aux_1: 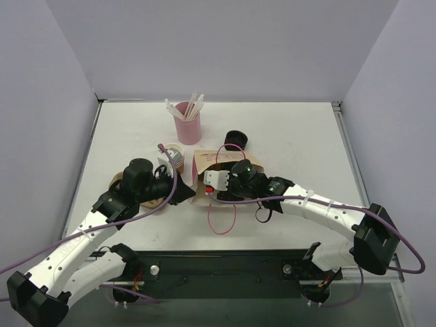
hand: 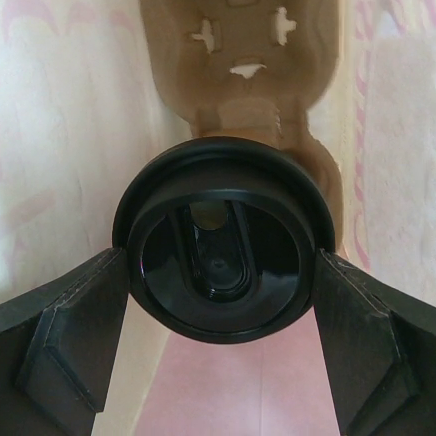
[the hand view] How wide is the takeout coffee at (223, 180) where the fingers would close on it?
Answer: 7.2 cm
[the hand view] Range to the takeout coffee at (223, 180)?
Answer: 13.2 cm
